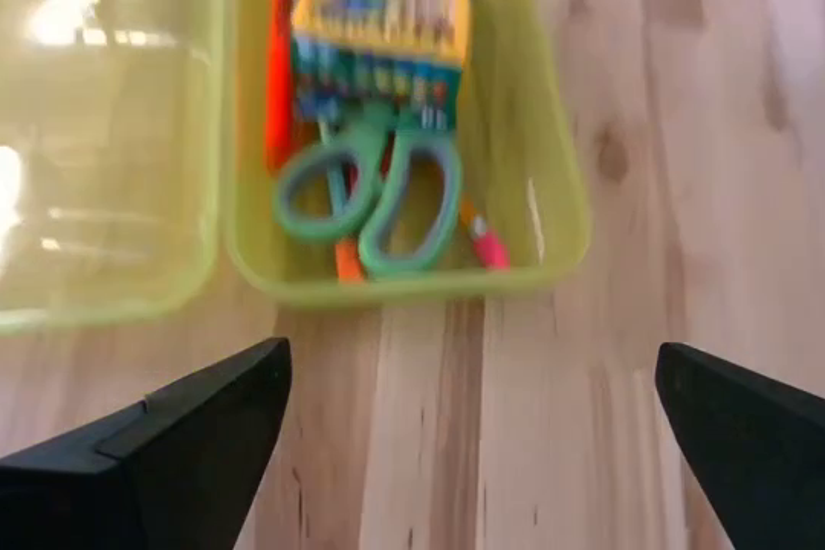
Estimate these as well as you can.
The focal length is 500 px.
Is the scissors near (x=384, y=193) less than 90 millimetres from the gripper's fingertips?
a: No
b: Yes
a
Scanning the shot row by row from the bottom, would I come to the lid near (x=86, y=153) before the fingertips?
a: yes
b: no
b
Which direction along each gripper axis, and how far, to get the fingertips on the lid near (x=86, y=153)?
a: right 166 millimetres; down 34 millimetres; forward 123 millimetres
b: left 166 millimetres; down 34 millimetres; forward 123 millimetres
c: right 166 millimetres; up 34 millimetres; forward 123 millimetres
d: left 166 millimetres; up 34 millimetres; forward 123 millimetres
d
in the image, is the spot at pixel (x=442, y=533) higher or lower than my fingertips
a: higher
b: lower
b
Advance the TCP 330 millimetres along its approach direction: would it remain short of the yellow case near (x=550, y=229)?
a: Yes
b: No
b
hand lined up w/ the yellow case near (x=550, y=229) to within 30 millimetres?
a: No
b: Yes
a
